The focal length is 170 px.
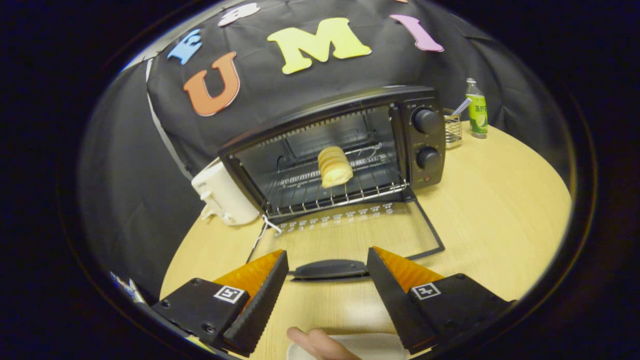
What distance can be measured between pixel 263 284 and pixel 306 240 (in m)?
0.160

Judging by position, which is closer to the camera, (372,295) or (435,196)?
(372,295)

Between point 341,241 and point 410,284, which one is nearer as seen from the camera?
point 410,284

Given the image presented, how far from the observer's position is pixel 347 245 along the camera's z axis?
0.205 meters

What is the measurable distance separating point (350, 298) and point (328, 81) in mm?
625

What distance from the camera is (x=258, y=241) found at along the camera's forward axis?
272mm

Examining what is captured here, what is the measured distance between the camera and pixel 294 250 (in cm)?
22.9

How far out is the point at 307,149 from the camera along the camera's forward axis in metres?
0.416

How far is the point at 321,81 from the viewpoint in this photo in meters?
0.477

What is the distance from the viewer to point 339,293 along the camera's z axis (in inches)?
5.80

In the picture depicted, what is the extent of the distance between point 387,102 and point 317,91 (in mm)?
429

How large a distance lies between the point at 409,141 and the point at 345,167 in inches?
3.63

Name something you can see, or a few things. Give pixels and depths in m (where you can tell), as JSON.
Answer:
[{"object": "black toaster oven", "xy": [416, 102], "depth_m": 0.146}, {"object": "wire basket", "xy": [452, 129]}, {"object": "white appliance", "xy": [223, 195], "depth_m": 0.278}, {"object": "wire rack", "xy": [302, 195]}, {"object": "green bottle", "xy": [477, 110]}, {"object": "pale yellow bread roll", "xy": [334, 166]}]

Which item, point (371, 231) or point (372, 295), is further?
point (371, 231)

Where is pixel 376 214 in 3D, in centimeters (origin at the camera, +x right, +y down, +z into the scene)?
(8.3, 5.7, 23.4)

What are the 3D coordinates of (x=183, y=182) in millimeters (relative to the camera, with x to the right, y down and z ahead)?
(-703, -2, 662)

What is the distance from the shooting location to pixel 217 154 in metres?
0.209

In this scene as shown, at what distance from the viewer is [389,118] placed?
169mm
